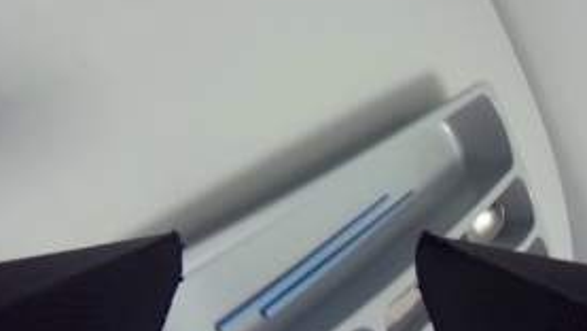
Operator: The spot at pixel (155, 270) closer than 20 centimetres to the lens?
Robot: yes
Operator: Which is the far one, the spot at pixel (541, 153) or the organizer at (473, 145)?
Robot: the spot at pixel (541, 153)
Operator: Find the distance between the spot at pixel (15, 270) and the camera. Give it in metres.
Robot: approximately 0.065 metres
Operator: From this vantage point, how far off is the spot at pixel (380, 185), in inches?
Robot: approximately 15.0 inches
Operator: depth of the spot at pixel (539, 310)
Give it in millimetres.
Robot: approximately 62 millimetres
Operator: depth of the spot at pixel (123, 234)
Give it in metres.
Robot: approximately 0.252 metres
